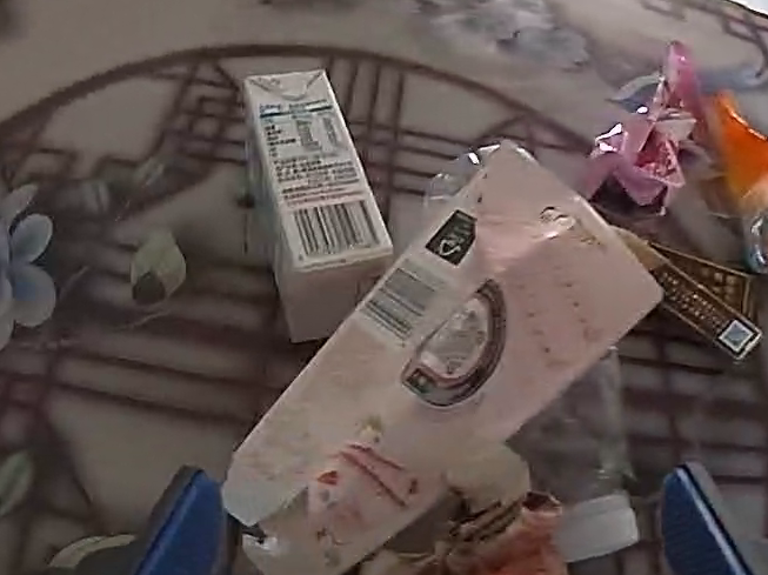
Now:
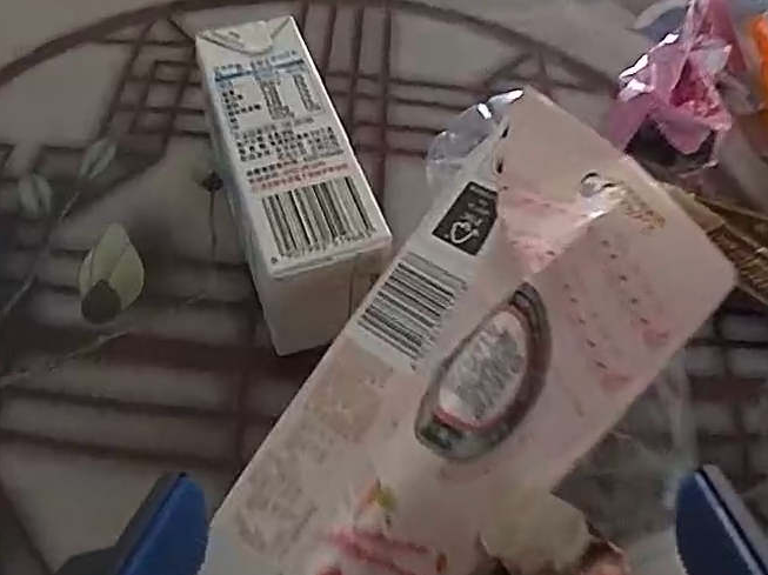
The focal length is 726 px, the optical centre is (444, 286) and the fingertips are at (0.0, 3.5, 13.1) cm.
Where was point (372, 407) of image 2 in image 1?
[367, 372]
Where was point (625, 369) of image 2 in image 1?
[566, 356]
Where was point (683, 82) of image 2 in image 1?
[648, 147]
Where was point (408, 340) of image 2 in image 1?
[399, 325]
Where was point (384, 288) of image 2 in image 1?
[383, 286]
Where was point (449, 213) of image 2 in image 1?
[439, 232]
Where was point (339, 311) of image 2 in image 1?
[347, 304]
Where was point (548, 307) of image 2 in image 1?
[507, 300]
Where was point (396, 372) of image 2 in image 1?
[388, 348]
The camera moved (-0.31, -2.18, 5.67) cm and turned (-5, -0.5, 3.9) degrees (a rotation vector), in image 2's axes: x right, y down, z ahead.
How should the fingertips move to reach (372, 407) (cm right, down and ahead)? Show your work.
Same point in image 1: (367, 372)
Lens distortion: small
With the camera's turn undone = (367, 372) rotated by (5, 0.5, -3.9) degrees = (378, 313)
Shift in y = 313 - 407 = -94 px
Pixels from centre = 313 - 286 = 27 px
Depth = (focal length * move down - pixels from centre * move ahead) / shift = (726 * (-2.18) - 27 * 5.67) / (-94) = (-1582.68 - 153.09) / (-94) = -1735.77 / (-94) = 18.5 cm
Right of the camera = (x - centre x) * depth / focal length = (372 - 444) * 18.5 / 726 = -1.8 cm
Down from the camera = (y - centre y) * depth / focal length = (407 - 286) * 18.5 / 726 = 3.1 cm
From the fingertips = (right, down, depth) - fingertips = (-1.8, 3.1, 18.5) - (0.0, 3.5, 13.1) = (-1.8, -0.4, 5.4) cm
Between the fingers? no
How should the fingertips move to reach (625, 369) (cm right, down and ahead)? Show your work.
Same point in image 1: (566, 356)
Lens distortion: small
With the camera's turn undone = (566, 356) rotated by (5, 0.5, -3.9) degrees = (574, 284)
Shift in y = 284 - 369 = -85 px
Pixels from centre = 284 - 286 = -2 px
Depth = (focal length * move down - pixels from centre * move ahead) / shift = (726 * (-2.18) - (-2) * 5.67) / (-85) = (-1582.68 - (-11.34)) / (-85) = -1571.34 / (-85) = 18.5 cm
Right of the camera = (x - centre x) * depth / focal length = (625 - 444) * 18.5 / 726 = 4.6 cm
Down from the camera = (y - centre y) * depth / focal length = (369 - 286) * 18.5 / 726 = 2.1 cm
From the fingertips = (right, down, depth) - fingertips = (4.6, 2.1, 18.5) - (0.0, 3.5, 13.1) = (4.6, -1.4, 5.4) cm
Between the fingers? no
